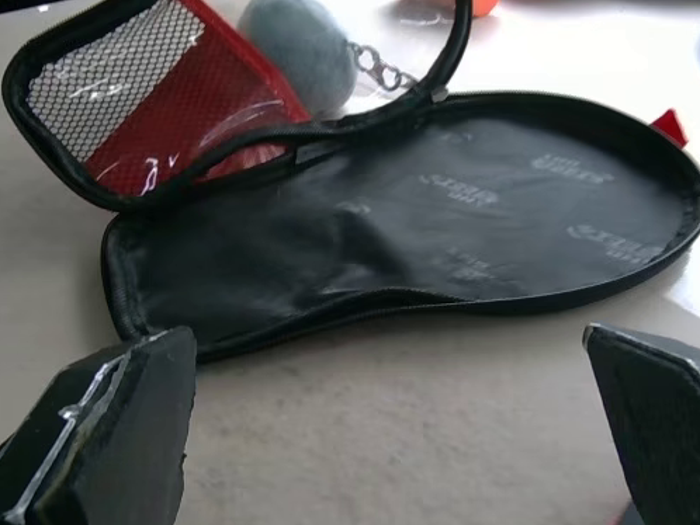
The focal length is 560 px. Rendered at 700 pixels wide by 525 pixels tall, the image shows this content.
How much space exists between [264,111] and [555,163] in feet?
0.46

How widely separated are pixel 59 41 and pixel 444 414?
244 millimetres

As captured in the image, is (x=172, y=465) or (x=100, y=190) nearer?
(x=172, y=465)

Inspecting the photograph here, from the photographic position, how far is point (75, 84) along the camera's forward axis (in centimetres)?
26.0

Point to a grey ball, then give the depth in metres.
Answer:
[298, 42], 0.292 metres

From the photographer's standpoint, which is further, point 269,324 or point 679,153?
point 679,153

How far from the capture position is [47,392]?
6.6cm

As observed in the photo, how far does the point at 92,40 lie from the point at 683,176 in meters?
0.28

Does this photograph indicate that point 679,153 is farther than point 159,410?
Yes

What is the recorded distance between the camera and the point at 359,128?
11.10 inches

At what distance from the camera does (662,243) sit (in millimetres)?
211

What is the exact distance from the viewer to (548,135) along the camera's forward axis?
274mm

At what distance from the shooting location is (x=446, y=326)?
0.18 metres

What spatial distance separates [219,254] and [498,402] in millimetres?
117

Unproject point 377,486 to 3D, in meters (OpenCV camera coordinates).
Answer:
(0.007, 0.060, 0.146)

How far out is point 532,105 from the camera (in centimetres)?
29.1

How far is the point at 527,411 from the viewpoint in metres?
0.16

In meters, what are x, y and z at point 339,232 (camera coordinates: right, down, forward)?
(-0.004, -0.012, 0.219)
